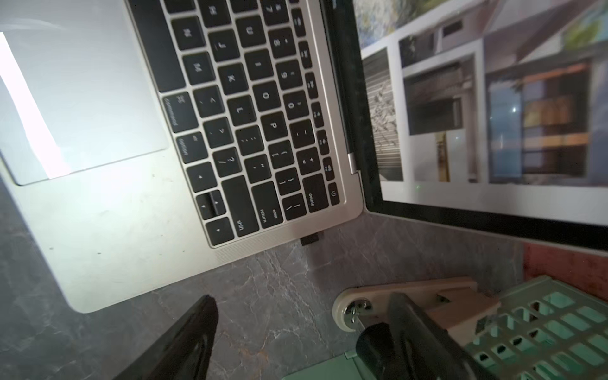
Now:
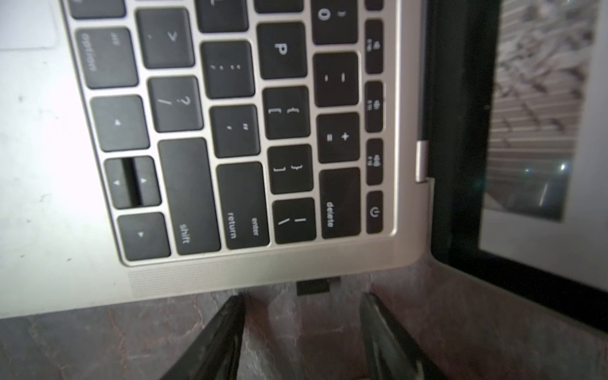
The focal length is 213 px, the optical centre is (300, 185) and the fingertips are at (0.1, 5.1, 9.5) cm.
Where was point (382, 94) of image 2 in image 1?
[326, 135]
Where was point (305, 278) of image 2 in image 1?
[304, 235]
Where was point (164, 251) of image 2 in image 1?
[230, 236]
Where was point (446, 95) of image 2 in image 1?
[356, 130]
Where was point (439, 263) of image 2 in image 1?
[373, 213]
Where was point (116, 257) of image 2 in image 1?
[207, 245]
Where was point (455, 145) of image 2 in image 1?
[364, 153]
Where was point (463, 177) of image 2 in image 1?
[370, 168]
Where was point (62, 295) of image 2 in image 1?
[182, 271]
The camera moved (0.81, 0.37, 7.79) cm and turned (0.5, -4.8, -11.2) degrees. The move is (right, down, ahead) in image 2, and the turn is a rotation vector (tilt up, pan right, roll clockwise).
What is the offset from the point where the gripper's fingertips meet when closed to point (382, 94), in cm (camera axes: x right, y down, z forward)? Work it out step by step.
Same point in image 1: (326, 135)
Lens distortion: small
With the camera's turn undone = (326, 135) rotated by (-0.5, 4.8, 11.2) degrees = (353, 144)
Parallax in y = 144 − 94 = 50 px
Pixels from centre = 144 − 185 = -41 px
Depth = (focal length × move down − pixels from centre × move ahead) ÷ parallax = (213 × 0.37 − (-41) × 7.79) ÷ 50 = (78.81 − (-319.39)) ÷ 50 = 398.2 ÷ 50 = 8.0 cm
Right of the camera ≈ 3.1 cm
Down from the camera ≈ -3.2 cm
Offset = (right, down, depth) − fingertips = (3.1, -3.2, 8.0) − (0.1, 5.1, 9.5) = (3.0, -8.3, -1.5) cm
Would the fingertips close on that exact spot? no
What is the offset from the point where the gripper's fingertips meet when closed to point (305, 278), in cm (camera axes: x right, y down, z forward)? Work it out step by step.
Same point in image 1: (304, 235)
Lens distortion: small
With the camera's turn undone = (304, 235) rotated by (-0.5, 4.8, 11.2) degrees = (312, 239)
Parallax in y = 239 − 278 = -39 px
Pixels from centre = 239 − 185 = 54 px
Depth = (focal length × move down − pixels from centre × move ahead) ÷ parallax = (213 × 0.37 − 54 × 7.79) ÷ (-39) = (78.81 − 420.66) ÷ (-39) = -341.85 ÷ (-39) = 8.8 cm
Right of the camera ≈ 0.2 cm
Down from the camera ≈ 3.6 cm
Offset = (right, down, depth) − fingertips = (0.2, 3.6, 8.8) − (0.1, 5.1, 9.5) = (0.1, -1.5, -0.7) cm
Would the fingertips close on that exact spot? maybe
